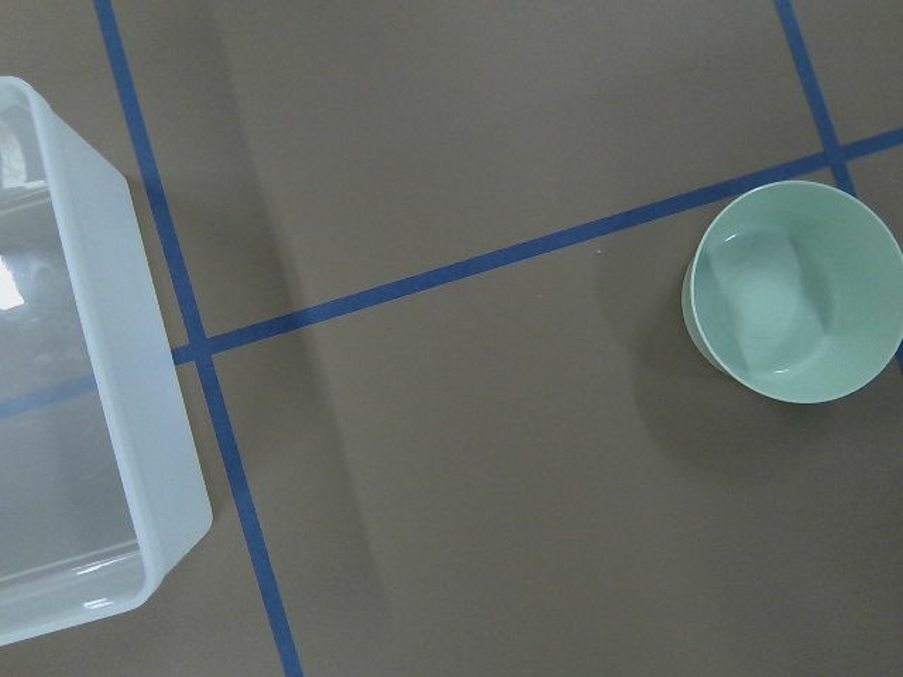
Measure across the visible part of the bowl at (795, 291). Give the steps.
True span ≈ 12.1 cm
Edge pixels: (791, 181), (791, 402)
Span in the image = 402 − 181 = 221 px
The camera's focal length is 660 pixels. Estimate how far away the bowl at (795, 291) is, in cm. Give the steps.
Depth = focal length × true span ÷ span in the image = 660 × 12.1 ÷ 221 = 36.1 cm
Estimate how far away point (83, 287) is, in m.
0.29
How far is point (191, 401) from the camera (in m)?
0.38
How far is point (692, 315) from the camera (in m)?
0.36
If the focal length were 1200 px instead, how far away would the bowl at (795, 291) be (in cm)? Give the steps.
Depth = focal length × true span ÷ span in the image = 1200 × 12.1 ÷ 221 = 65.7 cm
